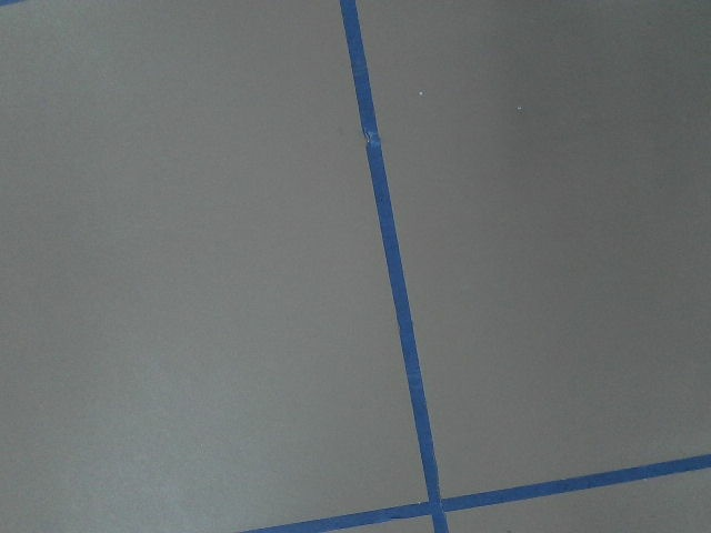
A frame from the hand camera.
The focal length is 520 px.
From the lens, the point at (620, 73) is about 0.344 meters away.
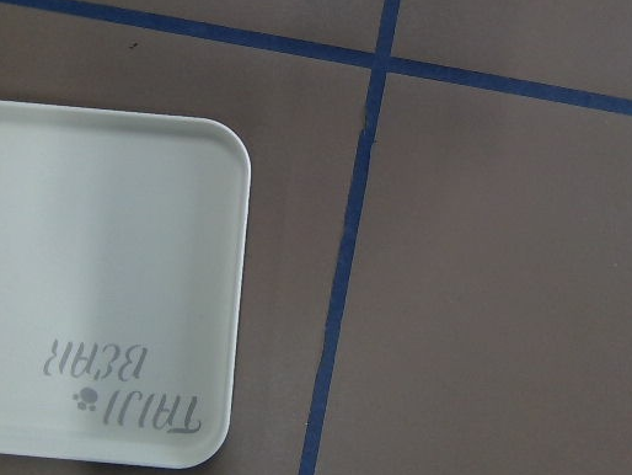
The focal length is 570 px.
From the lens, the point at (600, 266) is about 0.379 meters away.
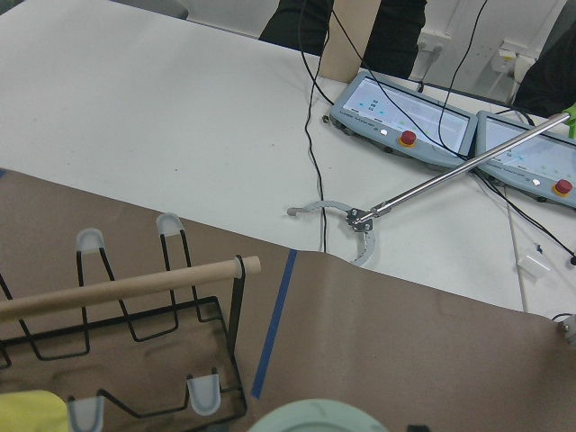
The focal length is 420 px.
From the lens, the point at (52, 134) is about 0.752 meters away.
